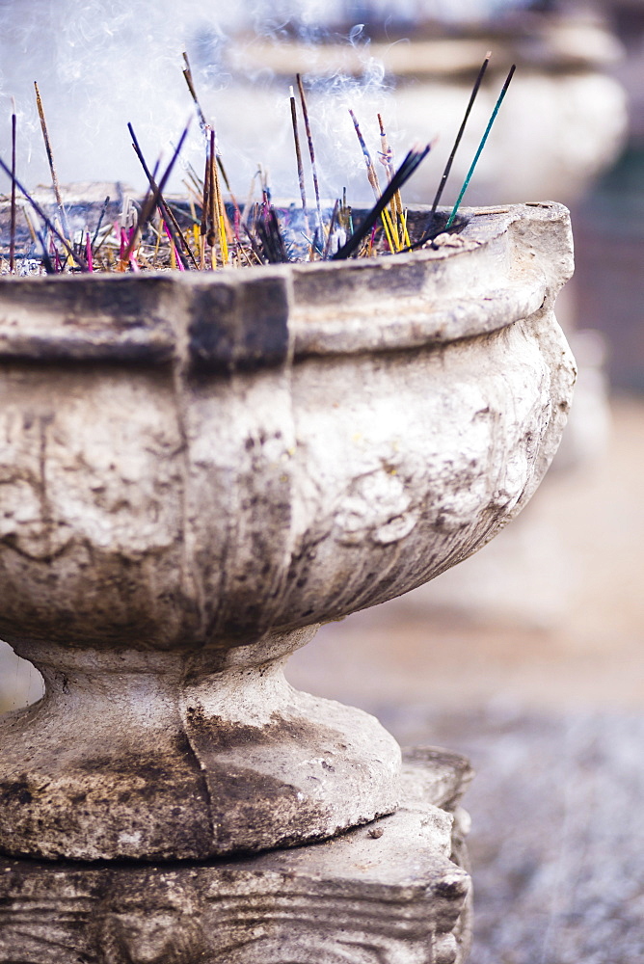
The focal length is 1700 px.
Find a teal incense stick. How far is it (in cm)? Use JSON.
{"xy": [480, 147], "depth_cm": 172.1}
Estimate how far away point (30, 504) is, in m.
1.437
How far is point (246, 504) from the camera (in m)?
1.446
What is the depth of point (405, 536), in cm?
155.3
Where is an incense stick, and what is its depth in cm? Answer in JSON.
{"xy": [460, 133], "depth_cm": 166.2}
